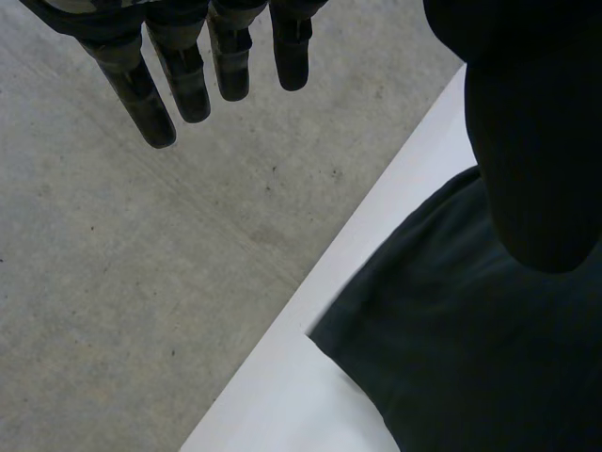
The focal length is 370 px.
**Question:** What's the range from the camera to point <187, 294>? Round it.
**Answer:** 0.59 meters from the camera.

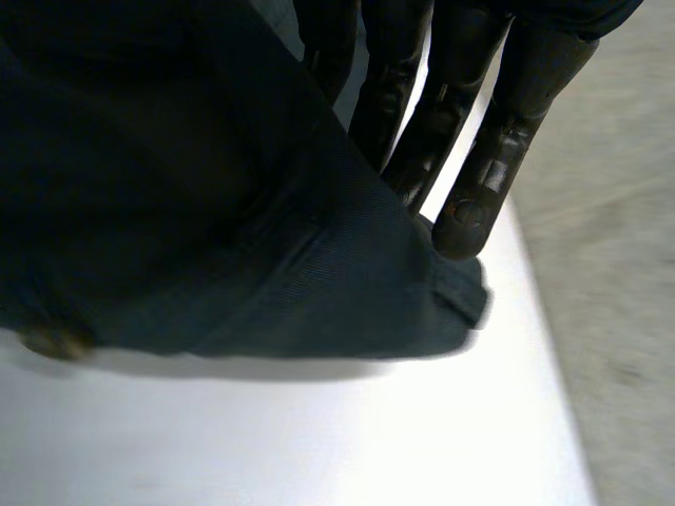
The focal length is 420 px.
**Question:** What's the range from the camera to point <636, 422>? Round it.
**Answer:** 0.46 meters from the camera.

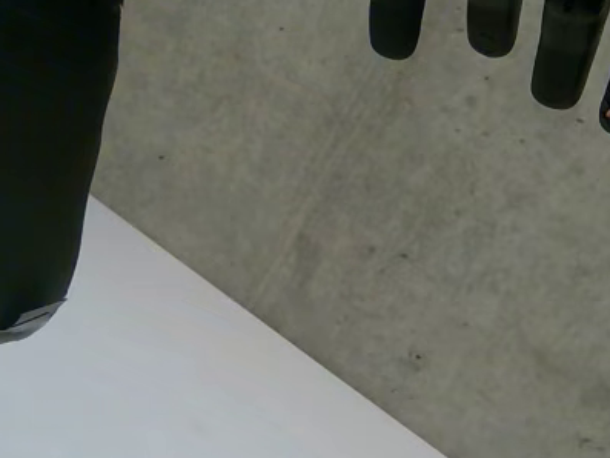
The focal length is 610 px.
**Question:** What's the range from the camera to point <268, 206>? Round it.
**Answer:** 0.76 meters from the camera.

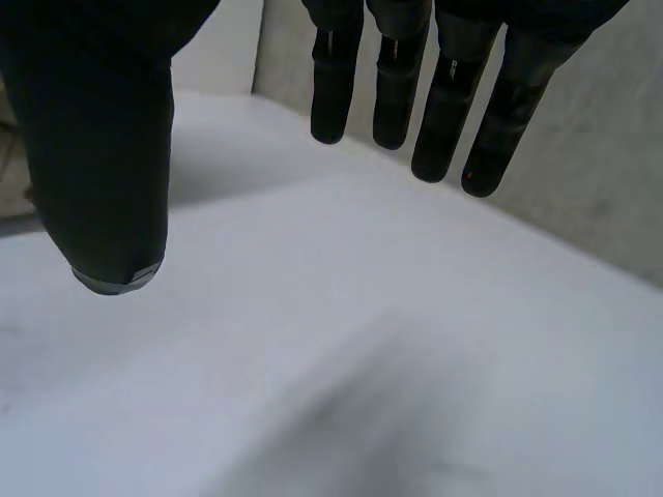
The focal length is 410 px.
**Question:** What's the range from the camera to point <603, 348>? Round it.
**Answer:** 0.47 meters from the camera.

